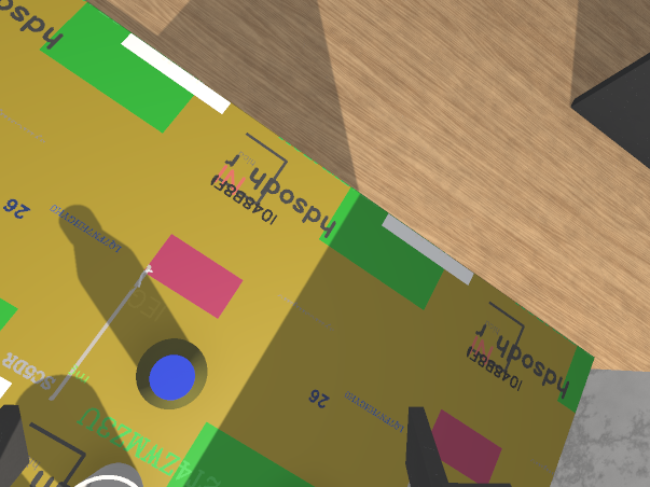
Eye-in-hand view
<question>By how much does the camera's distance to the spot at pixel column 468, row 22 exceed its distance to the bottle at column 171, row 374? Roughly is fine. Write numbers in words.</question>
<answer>one hundred thirty-seven centimetres</answer>
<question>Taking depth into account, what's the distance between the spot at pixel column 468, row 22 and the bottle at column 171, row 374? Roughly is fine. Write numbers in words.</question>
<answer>one hundred seventy-three centimetres</answer>
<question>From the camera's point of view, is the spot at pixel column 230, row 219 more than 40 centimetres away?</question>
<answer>yes</answer>
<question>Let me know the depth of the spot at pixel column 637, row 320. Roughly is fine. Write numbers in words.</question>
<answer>one hundred sixty-five centimetres</answer>
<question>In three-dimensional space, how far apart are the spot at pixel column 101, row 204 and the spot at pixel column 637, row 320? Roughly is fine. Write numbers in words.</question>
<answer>one hundred seventy-six centimetres</answer>
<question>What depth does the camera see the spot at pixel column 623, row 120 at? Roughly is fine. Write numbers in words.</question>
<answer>one hundred sixty-nine centimetres</answer>
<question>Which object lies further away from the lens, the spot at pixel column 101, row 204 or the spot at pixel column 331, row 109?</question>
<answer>the spot at pixel column 331, row 109</answer>
